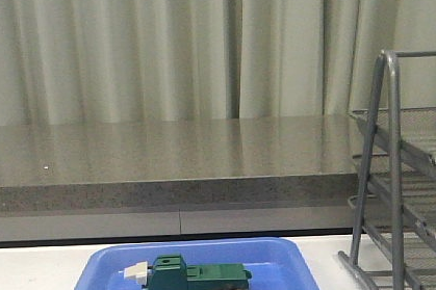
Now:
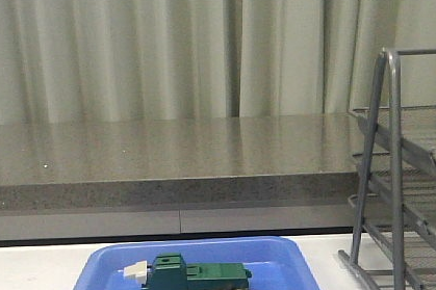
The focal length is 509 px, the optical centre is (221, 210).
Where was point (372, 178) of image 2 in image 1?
[371, 179]
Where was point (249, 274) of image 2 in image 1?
[249, 275]
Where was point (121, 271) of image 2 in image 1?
[121, 272]
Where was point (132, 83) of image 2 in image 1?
[132, 85]
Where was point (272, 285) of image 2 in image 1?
[272, 286]
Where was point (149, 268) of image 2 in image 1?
[149, 269]
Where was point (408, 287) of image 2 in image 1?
[407, 288]
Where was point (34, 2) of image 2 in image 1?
[35, 4]
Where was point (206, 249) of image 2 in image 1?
[206, 250]
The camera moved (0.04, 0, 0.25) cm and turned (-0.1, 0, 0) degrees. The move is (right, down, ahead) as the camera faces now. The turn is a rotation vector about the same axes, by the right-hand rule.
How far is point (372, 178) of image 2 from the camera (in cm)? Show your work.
Match in image 1: (371, 179)
Lens distortion: small
Without the rotation = (371, 179) rotated by (0.1, 0, 0) degrees = (371, 178)
Parallax in x = 371 - 372 = -1 px, too small to triangulate
Depth by eye ~ 55.9 cm
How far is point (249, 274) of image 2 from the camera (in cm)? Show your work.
Match in image 1: (249, 275)
Lens distortion: small
Without the rotation = (249, 275) rotated by (0.1, 0, 0) degrees = (249, 274)
Parallax in x = 249 - 249 = 0 px, too small to triangulate
Depth by eye ~ 58.5 cm
